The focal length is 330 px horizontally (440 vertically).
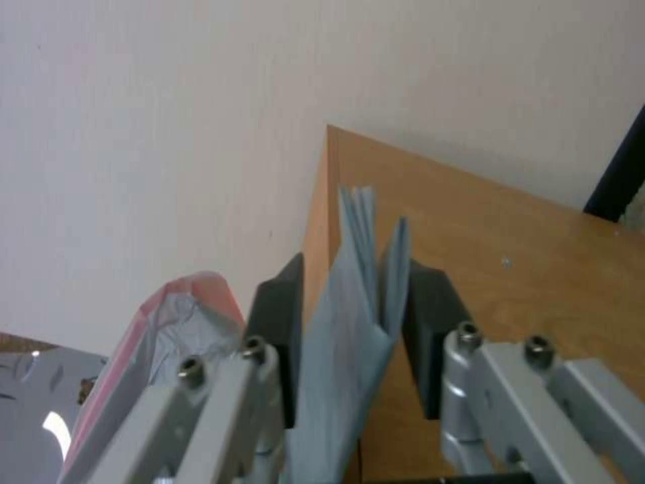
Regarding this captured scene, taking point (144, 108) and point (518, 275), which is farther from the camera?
point (144, 108)

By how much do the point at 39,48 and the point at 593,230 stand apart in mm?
678

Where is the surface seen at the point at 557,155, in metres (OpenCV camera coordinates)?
(0.312, -0.087, 0.433)

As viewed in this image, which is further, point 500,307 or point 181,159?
point 181,159

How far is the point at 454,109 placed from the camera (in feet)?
1.34

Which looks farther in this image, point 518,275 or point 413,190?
point 413,190

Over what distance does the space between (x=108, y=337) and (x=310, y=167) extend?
16.67 inches

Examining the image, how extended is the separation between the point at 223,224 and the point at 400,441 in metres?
0.38

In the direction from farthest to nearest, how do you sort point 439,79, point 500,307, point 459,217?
point 439,79
point 459,217
point 500,307

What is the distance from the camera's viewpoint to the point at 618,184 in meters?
0.44

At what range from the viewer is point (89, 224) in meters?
0.47

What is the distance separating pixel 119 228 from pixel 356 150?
0.36 metres

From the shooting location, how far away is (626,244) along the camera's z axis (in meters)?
0.39

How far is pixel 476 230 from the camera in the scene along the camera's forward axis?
305mm

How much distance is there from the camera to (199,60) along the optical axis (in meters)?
0.39

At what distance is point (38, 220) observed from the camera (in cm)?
47.3

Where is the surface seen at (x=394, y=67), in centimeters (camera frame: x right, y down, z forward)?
(8.5, -15.7, 39.2)

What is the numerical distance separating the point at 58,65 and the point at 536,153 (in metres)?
0.61

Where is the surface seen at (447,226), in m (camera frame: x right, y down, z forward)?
(0.112, -0.011, 0.298)

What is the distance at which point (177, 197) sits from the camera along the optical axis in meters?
0.46

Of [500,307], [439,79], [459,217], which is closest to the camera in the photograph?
[500,307]

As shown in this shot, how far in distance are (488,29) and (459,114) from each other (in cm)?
7.6

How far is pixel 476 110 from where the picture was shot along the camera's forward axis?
0.41m
